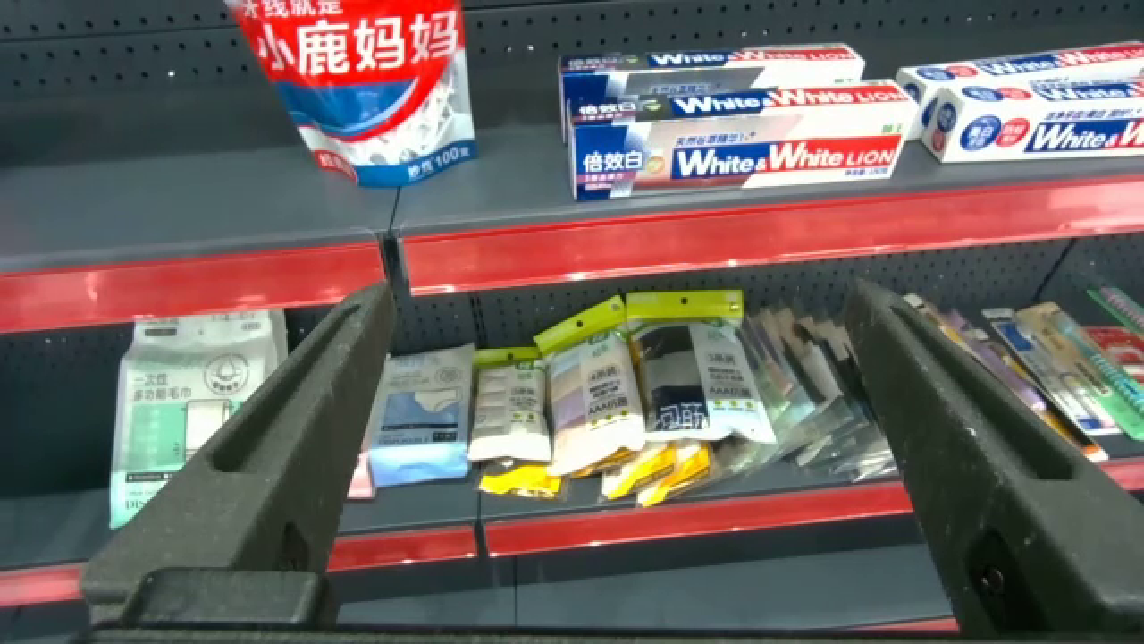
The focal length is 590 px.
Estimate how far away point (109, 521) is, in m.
0.709
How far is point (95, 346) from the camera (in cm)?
84.2
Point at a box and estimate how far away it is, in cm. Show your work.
Position in the image: (815, 135)
Edges: (571, 152), (904, 127)
Size in pixels = √((904 - 571)² + (152 - 127)²) = 334 px
Physical size ≈ 22.0 cm
Depth = focal length × physical size / size in pixels = 590 × 22.0 / 334 = 38.9 cm
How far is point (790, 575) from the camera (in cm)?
103.5
